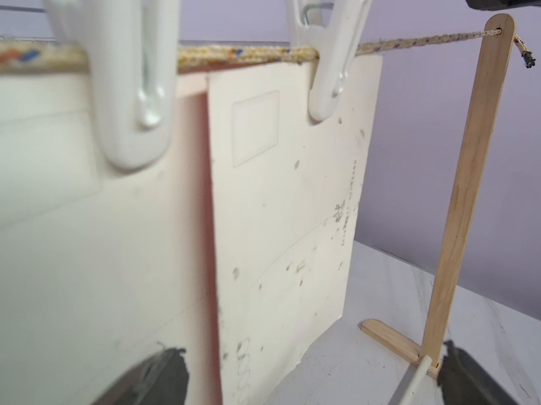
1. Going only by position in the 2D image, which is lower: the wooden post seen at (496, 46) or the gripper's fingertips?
The gripper's fingertips.
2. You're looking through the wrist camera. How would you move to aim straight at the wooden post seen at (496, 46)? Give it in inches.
Right: 6.9 in and up: 1.9 in.
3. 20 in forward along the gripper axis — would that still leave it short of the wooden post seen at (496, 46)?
No.
